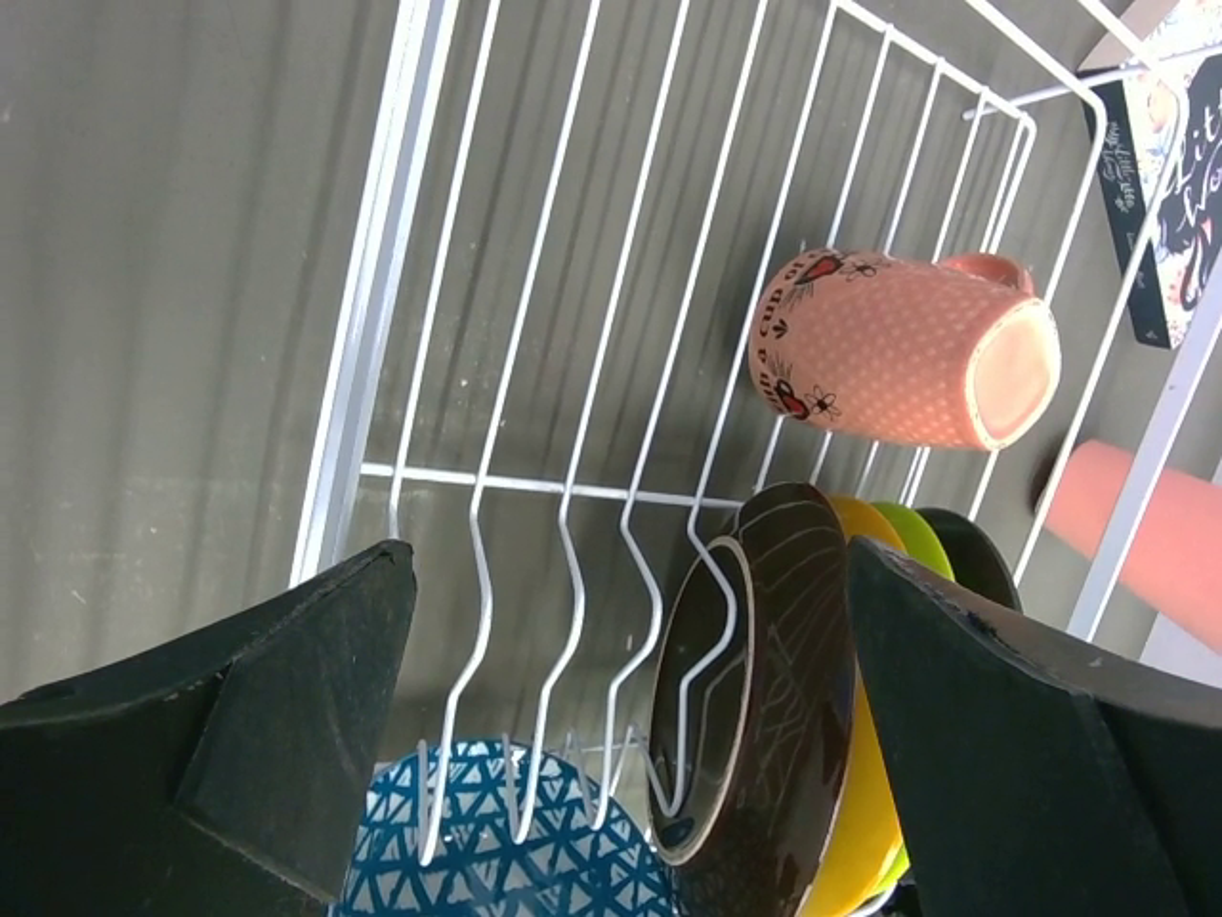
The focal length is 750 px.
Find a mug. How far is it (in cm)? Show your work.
Pixel: (888, 348)
Opposite edges: (752, 336), (1061, 357)
Span in pixels = sqrt((1061 - 752)**2 + (357 - 336)**2) = 310 px
Actual span ~ 10.1 cm
Depth = focal length * actual span / span in pixels = 750 * 10.1 / 310 = 24.4 cm
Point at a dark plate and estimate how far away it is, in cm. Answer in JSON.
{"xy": [770, 721], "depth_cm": 20.7}
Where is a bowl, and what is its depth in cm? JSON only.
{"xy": [575, 870], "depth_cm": 27.6}
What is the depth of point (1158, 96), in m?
0.374
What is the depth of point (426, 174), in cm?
22.6
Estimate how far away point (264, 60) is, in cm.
19.7
